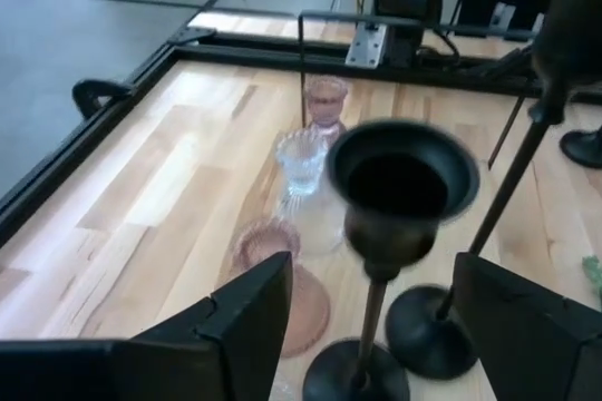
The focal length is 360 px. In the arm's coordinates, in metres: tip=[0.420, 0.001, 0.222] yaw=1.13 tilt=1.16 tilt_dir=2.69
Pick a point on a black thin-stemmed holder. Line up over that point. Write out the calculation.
Black thin-stemmed holder: pixel (404, 177)
Going straight down, the gripper lands at: (375, 266)
Error right in the picture ~ 0.005 m
Error up in the picture ~ 0.004 m
Picture right, in the arm's axes = (cos(yaw), sin(yaw)) = (cos(1.13), sin(1.13)) = (0.427, 0.904)
Picture up, in the arm's axes = (-sin(yaw), cos(yaw)) = (-0.904, 0.427)
Move = error right * picture right + error up * picture up = 0.005 * (0.427, 0.904) + 0.004 * (-0.904, 0.427) = (-0.001, 0.006) m
Goal = tip + move = (0.420, 0.001) + (-0.001, 0.006) = (0.419, 0.007) m
Length of the move = sqrt((-0.001)**2 + 0.006**2) = 0.006 m
Already lined up (within 0.02 m)? 0.006 < 0.02, so yes
